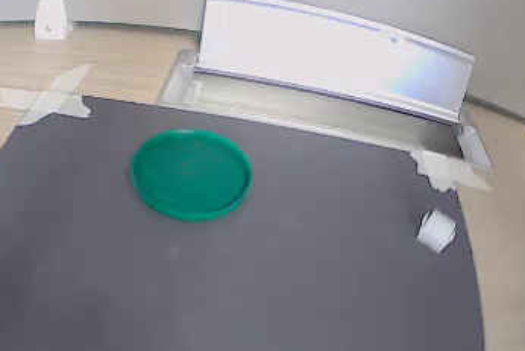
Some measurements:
Would you mind estimating how wide the green lid is? Give it in cm.
Answer:
It's about 8.6 centimetres across.
Please report the distance between the lens and the green lid. Give it in cm.
Answer:
It's 31.3 centimetres away.
